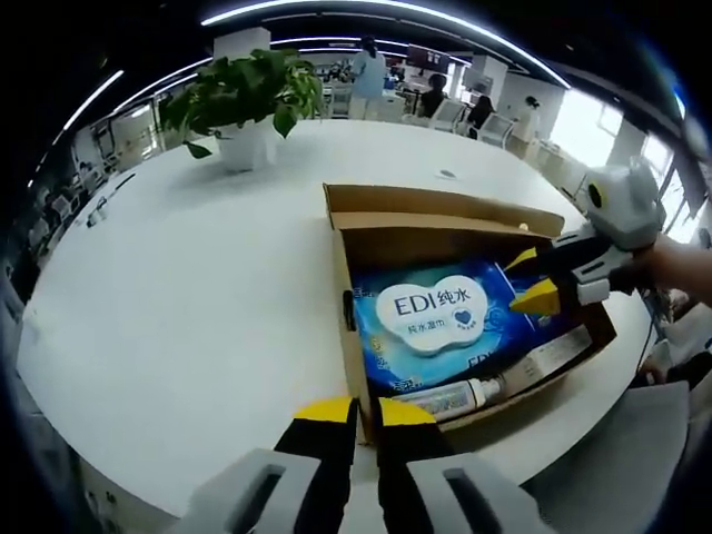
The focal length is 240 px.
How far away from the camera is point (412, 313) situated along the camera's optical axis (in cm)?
20.1

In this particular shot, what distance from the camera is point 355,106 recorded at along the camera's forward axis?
6.695 feet

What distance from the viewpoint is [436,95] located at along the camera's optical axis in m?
1.75

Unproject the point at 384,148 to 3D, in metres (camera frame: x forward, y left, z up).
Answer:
(0.579, -0.050, 0.400)

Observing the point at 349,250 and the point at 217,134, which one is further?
the point at 217,134

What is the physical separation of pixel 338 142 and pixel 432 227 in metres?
0.55

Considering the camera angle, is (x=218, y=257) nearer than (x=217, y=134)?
Yes

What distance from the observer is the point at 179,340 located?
0.19 m

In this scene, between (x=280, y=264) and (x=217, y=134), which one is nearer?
(x=280, y=264)

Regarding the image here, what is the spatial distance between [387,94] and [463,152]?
8.225 ft

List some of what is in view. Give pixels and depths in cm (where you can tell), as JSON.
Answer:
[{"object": "open cardboard shoe box", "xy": [445, 211], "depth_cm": 34.6}, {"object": "long white carton", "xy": [545, 356], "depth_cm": 15.3}, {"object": "potted plant", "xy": [239, 100]}, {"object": "small bottle", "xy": [451, 397], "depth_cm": 16.3}]

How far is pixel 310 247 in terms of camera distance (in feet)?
0.97

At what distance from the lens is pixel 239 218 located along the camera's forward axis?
1.063 feet

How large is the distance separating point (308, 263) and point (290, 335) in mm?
97

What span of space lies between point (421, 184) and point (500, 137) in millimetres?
2878

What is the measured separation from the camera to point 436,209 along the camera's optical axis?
1.122 ft

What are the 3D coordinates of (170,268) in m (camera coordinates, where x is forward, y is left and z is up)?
(0.249, 0.282, 0.030)

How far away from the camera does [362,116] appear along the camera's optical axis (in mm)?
2150
